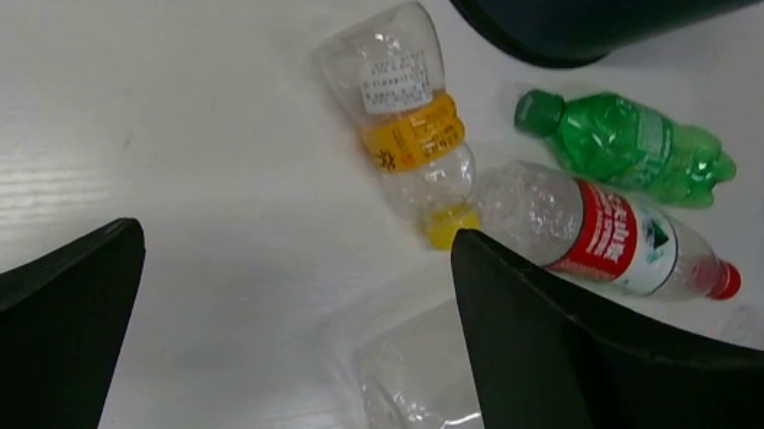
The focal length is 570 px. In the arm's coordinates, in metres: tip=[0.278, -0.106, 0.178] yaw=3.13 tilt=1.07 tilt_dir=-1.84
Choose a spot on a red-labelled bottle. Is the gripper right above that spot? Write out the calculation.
Red-labelled bottle: pixel (608, 239)
Where the gripper would land: (173, 240)
Offset right in the picture ≈ 0.250 m
Offset up in the picture ≈ 0.003 m
Picture right, in the arm's axes = (cos(yaw), sin(yaw)) = (cos(3.13), sin(3.13)) = (-1.000, 0.012)
Picture up, in the arm's axes = (-sin(yaw), cos(yaw)) = (-0.012, -1.000)
Move = offset right × picture right + offset up × picture up = 0.250 × (-1.000, 0.012) + 0.003 × (-0.012, -1.000) = (-0.250, 0.000) m
New position = tip + move = (0.278, -0.106) + (-0.250, 0.000) = (0.028, -0.106) m
Length of the move = √((-0.250)² + 0.000²) = 0.250 m
Lined up (within 0.02 m)? 0.250 ≥ 0.02, so no
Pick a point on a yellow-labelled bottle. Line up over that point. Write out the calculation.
Yellow-labelled bottle: pixel (412, 129)
Where the gripper would land: (173, 240)
Offset right in the picture ≈ 0.114 m
Offset up in the picture ≈ 0.060 m
Picture right, in the arm's axes = (cos(yaw), sin(yaw)) = (cos(3.13), sin(3.13)) = (-1.000, 0.012)
Picture up, in the arm's axes = (-sin(yaw), cos(yaw)) = (-0.012, -1.000)
Move = offset right × picture right + offset up × picture up = 0.114 × (-1.000, 0.012) + 0.060 × (-0.012, -1.000) = (-0.115, -0.059) m
New position = tip + move = (0.278, -0.106) + (-0.115, -0.059) = (0.163, -0.165) m
Length of the move = √((-0.115)² + (-0.059)²) = 0.129 m
Lined up to begin with (within 0.02 m)? 0.129 ≥ 0.02, so no
